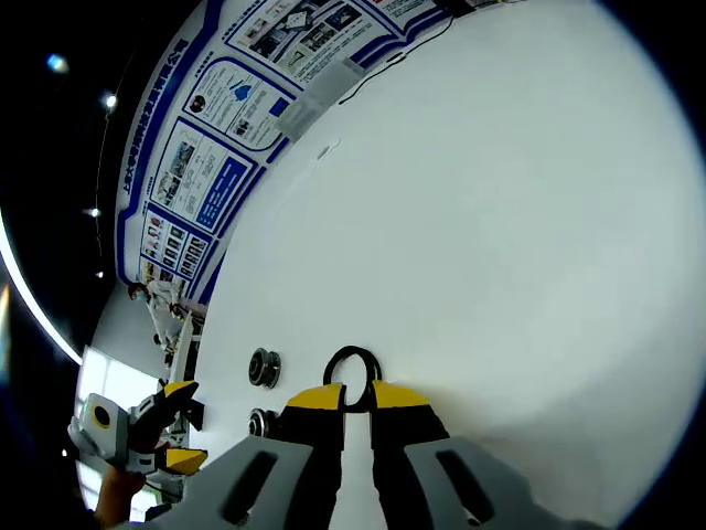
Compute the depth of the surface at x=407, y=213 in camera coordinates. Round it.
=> approximately 18 centimetres
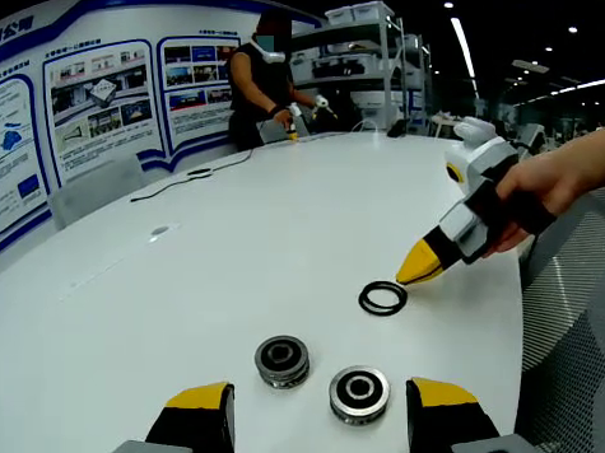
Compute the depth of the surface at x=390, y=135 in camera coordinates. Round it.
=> approximately 143 centimetres
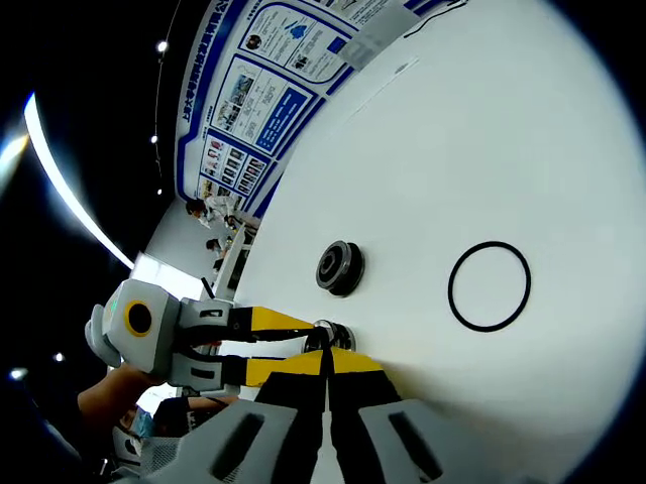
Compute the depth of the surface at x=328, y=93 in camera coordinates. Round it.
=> approximately 179 centimetres
